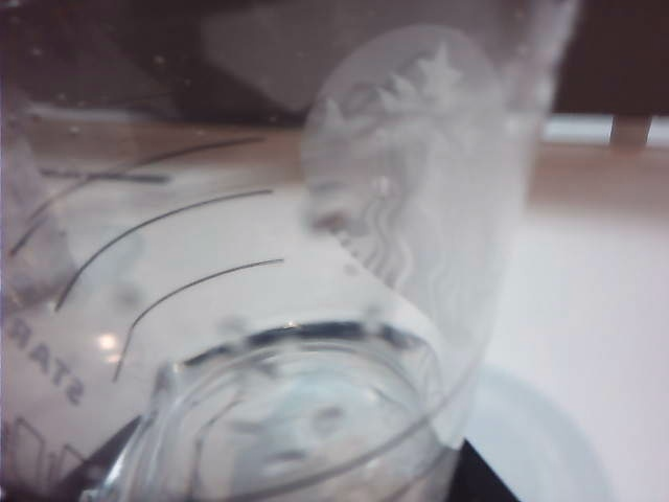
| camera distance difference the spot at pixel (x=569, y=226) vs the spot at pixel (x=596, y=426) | 10.2 centimeters |
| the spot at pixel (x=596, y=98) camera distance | 33.8 centimeters |
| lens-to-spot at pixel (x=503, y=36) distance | 33.9 centimeters |
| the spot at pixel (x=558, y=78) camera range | 34.0 centimeters |
